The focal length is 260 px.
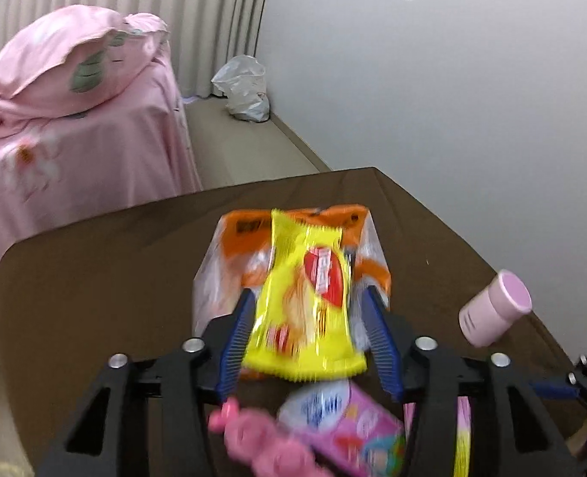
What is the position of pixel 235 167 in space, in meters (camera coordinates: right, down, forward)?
(-0.280, -0.338, 1.205)

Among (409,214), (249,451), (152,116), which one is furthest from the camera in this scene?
(409,214)

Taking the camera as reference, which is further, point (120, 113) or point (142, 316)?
point (120, 113)

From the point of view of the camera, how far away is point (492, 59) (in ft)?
1.394

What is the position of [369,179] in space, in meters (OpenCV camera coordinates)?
(0.120, -0.093, 0.396)

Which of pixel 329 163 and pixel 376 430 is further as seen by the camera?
pixel 329 163

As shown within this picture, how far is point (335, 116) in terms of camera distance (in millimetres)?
1108

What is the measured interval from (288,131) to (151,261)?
1.450 metres

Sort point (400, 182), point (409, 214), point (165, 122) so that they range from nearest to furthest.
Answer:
point (165, 122)
point (409, 214)
point (400, 182)

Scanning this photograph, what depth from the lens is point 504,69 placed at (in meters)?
0.406

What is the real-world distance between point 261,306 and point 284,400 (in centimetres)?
6.3

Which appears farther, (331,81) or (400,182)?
(331,81)

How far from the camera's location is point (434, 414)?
46 millimetres

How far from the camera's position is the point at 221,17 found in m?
1.360

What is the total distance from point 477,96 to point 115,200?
84.3 cm

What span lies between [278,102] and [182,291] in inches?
63.53

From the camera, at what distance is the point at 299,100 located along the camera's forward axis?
1319mm

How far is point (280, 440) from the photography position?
108mm

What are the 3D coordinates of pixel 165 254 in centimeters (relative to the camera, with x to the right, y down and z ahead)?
(-10.5, 1.4, 19.8)

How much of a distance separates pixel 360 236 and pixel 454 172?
0.668 m

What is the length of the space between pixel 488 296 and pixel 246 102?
5.382 ft

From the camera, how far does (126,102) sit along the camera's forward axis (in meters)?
0.227

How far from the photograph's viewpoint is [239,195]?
0.916ft
